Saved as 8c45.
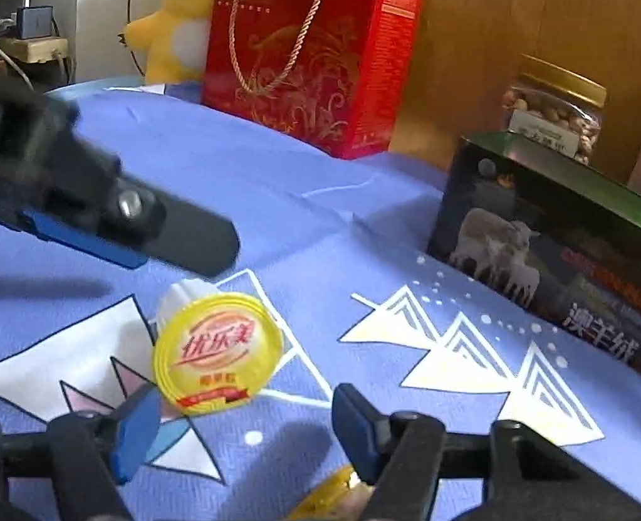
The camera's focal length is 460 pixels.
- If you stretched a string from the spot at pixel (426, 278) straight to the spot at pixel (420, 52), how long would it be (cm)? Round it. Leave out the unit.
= 33
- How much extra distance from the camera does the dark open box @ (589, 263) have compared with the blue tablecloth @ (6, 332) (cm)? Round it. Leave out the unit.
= 6
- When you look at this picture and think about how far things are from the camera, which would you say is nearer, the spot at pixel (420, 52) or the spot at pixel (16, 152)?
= spot at pixel (16, 152)
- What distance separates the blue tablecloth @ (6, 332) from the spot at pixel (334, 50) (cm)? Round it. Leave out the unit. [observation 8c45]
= 37
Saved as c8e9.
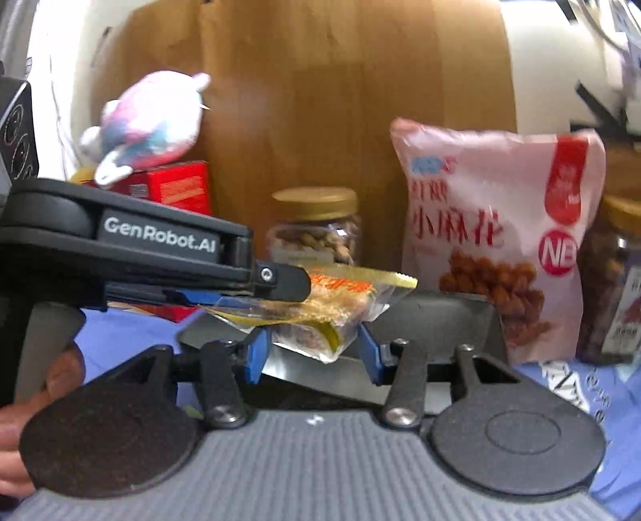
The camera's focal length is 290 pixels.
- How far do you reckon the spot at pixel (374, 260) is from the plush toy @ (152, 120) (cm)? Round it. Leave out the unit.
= 32
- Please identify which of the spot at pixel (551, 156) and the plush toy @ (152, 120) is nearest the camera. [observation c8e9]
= spot at pixel (551, 156)
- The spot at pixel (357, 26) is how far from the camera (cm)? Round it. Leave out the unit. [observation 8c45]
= 39
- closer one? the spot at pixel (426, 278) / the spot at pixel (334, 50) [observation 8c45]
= spot at pixel (426, 278)
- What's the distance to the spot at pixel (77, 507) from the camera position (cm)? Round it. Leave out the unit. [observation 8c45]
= 5
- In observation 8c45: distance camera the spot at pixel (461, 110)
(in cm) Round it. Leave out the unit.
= 48
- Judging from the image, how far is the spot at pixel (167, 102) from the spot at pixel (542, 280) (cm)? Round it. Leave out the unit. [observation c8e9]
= 44
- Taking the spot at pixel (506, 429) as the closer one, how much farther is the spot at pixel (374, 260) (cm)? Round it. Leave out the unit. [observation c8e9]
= 32
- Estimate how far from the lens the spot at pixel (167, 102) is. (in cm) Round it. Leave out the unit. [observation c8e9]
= 30
